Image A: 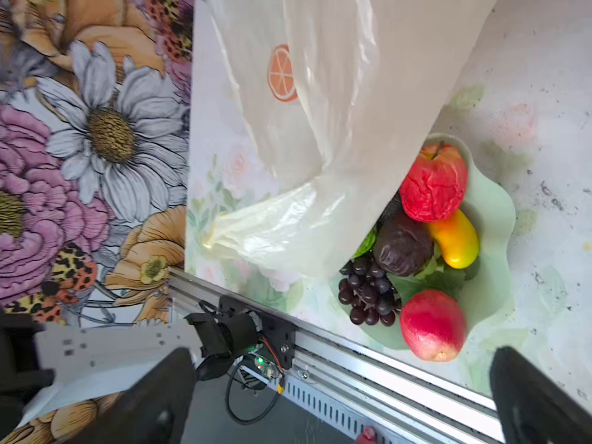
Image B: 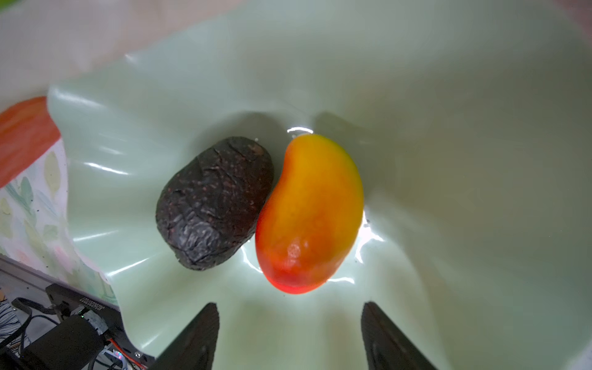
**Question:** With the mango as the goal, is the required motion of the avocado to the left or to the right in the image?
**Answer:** right

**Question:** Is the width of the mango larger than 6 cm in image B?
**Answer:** Nope.

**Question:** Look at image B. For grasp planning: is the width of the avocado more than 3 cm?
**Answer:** Yep.

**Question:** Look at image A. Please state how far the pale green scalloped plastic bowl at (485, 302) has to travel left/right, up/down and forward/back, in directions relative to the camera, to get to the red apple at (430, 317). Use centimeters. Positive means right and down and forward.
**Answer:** [-5.8, +0.6, -1.8]

